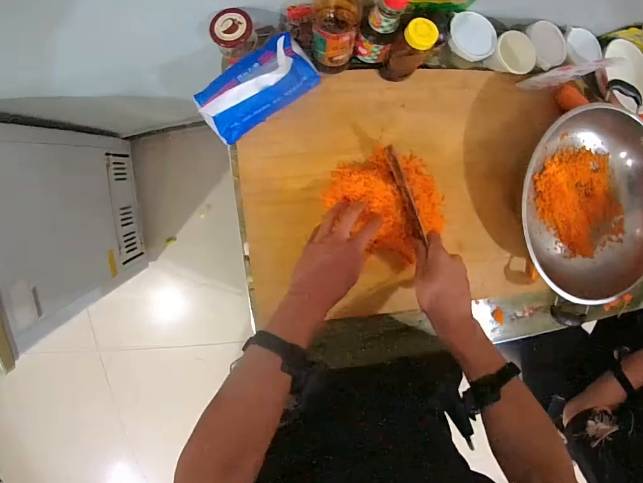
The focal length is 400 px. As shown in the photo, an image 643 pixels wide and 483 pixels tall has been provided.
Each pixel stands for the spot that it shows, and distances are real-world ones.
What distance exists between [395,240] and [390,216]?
0.146 feet

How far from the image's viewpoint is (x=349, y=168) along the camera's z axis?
0.610m

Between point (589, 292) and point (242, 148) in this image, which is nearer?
point (242, 148)

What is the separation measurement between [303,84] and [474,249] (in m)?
0.409

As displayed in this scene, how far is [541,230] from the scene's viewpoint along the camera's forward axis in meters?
0.658

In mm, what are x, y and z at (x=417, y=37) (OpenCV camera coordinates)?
(122, -262, 446)

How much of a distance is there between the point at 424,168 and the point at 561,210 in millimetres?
290

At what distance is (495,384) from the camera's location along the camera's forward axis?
1.461 ft

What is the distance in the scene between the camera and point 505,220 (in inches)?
26.04

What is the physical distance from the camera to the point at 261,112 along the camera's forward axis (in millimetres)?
551

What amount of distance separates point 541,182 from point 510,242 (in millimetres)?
127

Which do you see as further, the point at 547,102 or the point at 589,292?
the point at 589,292

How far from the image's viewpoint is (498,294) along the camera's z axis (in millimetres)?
704

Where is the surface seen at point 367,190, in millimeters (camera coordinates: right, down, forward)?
(70, -78, 594)

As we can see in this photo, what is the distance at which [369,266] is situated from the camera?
66.7cm

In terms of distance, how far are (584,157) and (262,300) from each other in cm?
66.2

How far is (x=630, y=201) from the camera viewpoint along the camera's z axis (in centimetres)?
61.5

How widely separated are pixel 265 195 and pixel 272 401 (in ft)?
1.181

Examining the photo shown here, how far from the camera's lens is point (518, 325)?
72.2cm

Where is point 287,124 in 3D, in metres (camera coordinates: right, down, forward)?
(-0.055, -0.190, 0.619)
